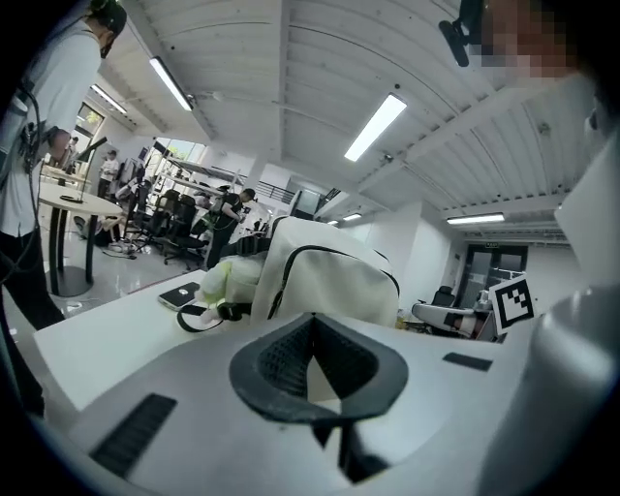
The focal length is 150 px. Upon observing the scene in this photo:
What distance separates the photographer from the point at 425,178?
2171 millimetres

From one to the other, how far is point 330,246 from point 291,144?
326.4cm

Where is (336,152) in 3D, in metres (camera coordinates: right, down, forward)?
(0.470, -1.767, 2.565)

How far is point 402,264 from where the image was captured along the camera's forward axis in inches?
114.41

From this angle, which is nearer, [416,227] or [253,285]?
[253,285]

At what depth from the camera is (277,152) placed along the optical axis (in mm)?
2866

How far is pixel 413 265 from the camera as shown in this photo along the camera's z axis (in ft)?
9.165

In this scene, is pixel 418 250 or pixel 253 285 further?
pixel 418 250

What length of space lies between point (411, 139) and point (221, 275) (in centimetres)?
254.9

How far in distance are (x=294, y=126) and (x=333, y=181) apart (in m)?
1.557

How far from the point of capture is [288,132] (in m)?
2.368

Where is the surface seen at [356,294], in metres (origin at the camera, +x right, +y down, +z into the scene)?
(0.076, 0.088, 0.237)

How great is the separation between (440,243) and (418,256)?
845 mm

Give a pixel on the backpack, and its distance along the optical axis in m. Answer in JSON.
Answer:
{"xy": [330, 282], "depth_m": 0.228}

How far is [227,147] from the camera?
113.13 inches

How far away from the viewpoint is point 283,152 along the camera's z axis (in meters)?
2.957

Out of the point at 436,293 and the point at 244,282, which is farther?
the point at 436,293

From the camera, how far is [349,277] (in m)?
0.246
